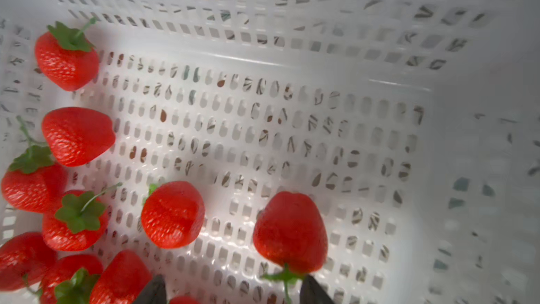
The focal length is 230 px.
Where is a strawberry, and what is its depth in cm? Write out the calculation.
Location: (172, 214)
Edge pixels: (141, 223), (204, 207)
Apparent span = sqrt((204 - 141)^2 + (223 - 207)^2) = 65 px
Physical span: about 4.0 cm
Distance = focal length * physical span / apparent span = 230 * 4.0 / 65 = 14.2 cm
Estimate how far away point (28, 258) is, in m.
0.169
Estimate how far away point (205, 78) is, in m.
0.171
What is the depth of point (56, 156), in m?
0.162
